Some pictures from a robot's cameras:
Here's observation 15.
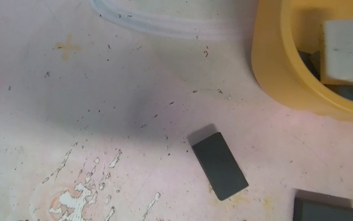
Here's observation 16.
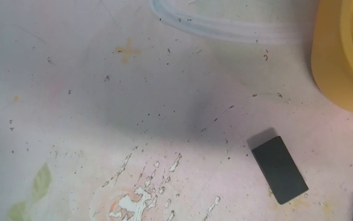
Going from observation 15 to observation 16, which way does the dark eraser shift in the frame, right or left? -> right
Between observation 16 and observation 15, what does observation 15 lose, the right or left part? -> left
